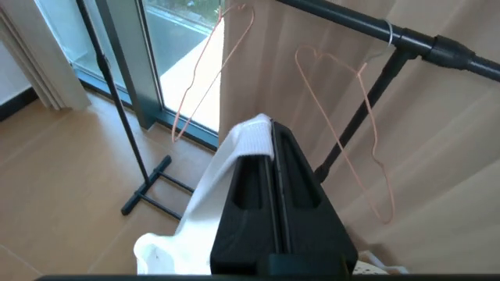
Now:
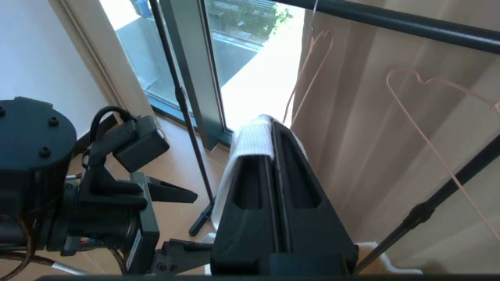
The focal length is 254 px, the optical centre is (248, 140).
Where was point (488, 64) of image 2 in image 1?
[369, 47]
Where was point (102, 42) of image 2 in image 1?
[12, 0]
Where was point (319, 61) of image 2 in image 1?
[241, 37]
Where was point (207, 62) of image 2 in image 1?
[140, 35]
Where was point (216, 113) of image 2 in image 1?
[153, 91]
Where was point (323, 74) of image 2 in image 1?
[245, 50]
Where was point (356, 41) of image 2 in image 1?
[271, 19]
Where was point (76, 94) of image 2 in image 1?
out of view
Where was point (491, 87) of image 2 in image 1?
[372, 67]
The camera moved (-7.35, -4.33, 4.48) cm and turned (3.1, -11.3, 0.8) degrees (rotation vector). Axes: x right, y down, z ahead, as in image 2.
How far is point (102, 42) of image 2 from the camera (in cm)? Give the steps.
Match in image 1: (12, 0)
Lens distortion: small
With the camera's turn undone = (12, 0) rotated by (-3.1, 11.3, -0.8) degrees = (95, 38)
Shift in x = 95 - 102 = -7 px, too small to triangulate
Depth ≈ 133.2 cm
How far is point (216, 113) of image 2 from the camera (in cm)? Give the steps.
Match in image 1: (153, 91)
Lens distortion: small
With the camera's turn undone = (153, 91) rotated by (-3.1, 11.3, -0.8) degrees = (207, 108)
Shift in x = 207 - 216 = -9 px, too small to triangulate
Depth ≈ 162.7 cm
